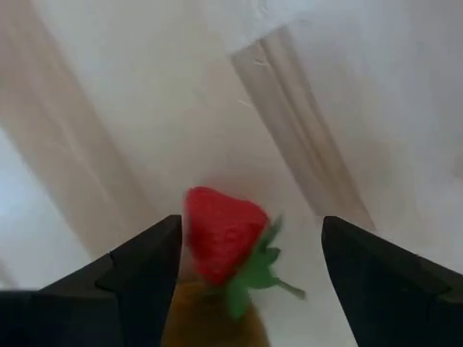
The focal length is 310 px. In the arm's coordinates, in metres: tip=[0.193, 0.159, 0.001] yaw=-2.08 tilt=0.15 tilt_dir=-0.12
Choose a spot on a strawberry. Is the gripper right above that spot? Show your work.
Strawberry: at (232, 230)
Going straight down, the gripper lands at: (253, 228)
Gap right in the image ~ -0.007 m
Gap up in the image ~ 0.001 m
Image right, in the arm's axes = (cos(yaw), sin(yaw)) = (cos(-2.08), sin(-2.08)) = (-0.487, -0.873)
Image up, in the arm's axes = (-sin(yaw), cos(yaw)) = (0.873, -0.487)
Move = gap right * image right + gap up * image up = -0.007 * (-0.487, -0.873) + 0.001 * (0.873, -0.487) = (0.004, 0.006) m
Target = tip + move = (0.193, 0.159) + (0.004, 0.006) = (0.197, 0.165) m
Distance to move = sqrt(0.004**2 + 0.006**2) = 0.007 m
Lined up (within 0.02 m)? 0.007 < 0.02, so yes
